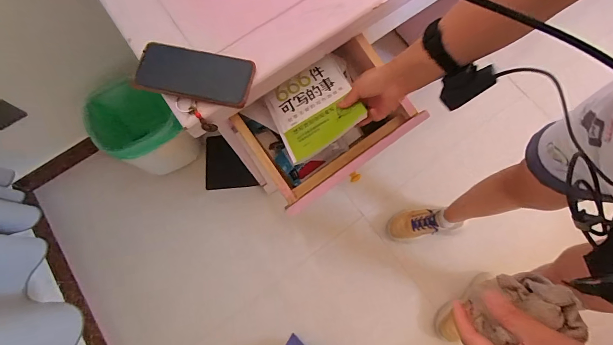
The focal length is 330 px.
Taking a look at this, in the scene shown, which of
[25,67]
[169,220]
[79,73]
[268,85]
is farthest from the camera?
[169,220]

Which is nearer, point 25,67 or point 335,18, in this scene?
point 335,18

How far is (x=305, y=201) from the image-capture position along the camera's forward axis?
21.92 inches

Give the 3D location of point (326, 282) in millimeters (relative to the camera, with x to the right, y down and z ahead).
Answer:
(70, 376, 1140)

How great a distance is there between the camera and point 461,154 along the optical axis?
1.155m

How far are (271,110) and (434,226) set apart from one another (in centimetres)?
71.7

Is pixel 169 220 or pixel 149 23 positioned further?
pixel 169 220

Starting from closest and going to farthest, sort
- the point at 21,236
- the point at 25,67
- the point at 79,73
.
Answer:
the point at 21,236 → the point at 25,67 → the point at 79,73

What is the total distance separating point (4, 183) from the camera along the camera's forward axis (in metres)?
0.942

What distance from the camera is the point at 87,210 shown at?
1291 mm

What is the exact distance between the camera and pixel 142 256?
1.324 meters

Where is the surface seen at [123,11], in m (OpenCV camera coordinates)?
(-0.280, -0.246, 0.513)

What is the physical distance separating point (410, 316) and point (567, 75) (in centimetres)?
81.5

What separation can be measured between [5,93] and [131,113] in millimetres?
382

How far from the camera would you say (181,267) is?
4.336 feet

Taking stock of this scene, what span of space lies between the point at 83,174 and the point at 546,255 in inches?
65.57

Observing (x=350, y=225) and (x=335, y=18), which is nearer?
(x=335, y=18)

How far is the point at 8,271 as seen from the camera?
89.2cm

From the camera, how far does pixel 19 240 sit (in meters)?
0.901

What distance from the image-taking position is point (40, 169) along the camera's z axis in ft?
3.976

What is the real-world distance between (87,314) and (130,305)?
15.3 cm

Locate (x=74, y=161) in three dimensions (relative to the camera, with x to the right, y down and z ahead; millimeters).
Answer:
(-874, -42, 1275)

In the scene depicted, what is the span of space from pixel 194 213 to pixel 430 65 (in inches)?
47.94
